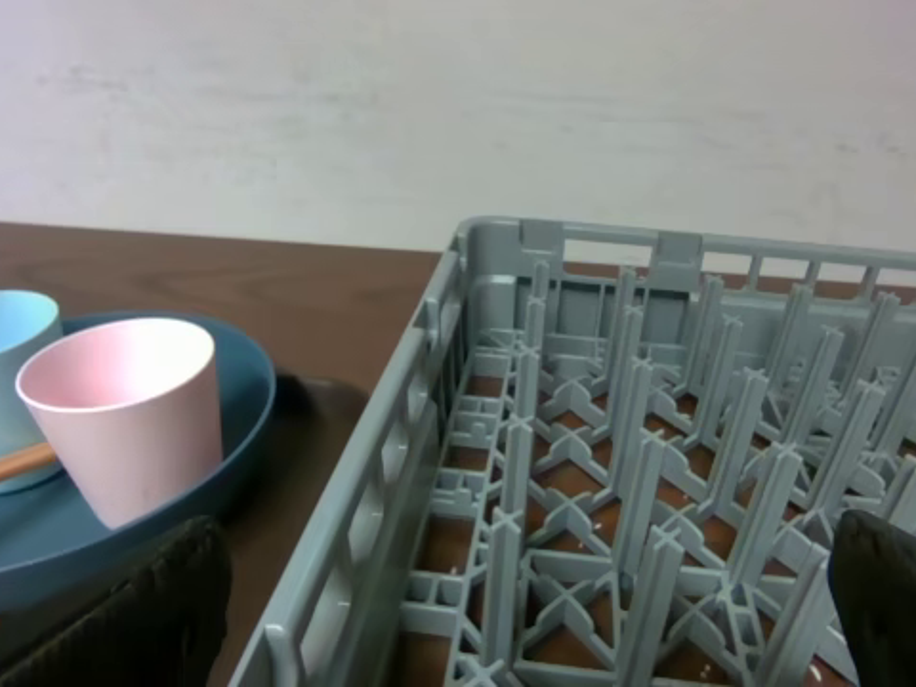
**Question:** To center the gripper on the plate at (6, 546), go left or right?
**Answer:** left

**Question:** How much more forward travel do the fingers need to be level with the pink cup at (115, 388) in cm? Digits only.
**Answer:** 18.5

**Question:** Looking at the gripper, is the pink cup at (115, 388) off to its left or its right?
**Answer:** left

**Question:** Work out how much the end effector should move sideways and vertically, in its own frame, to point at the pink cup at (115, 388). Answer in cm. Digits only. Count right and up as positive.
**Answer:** (-19.3, -7.2)

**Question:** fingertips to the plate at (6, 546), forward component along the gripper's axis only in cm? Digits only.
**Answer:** 14.3

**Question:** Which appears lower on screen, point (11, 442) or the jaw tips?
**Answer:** the jaw tips

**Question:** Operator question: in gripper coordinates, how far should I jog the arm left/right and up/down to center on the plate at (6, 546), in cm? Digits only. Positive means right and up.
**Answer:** (-23.5, -13.2)

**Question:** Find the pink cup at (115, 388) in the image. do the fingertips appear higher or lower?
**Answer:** lower

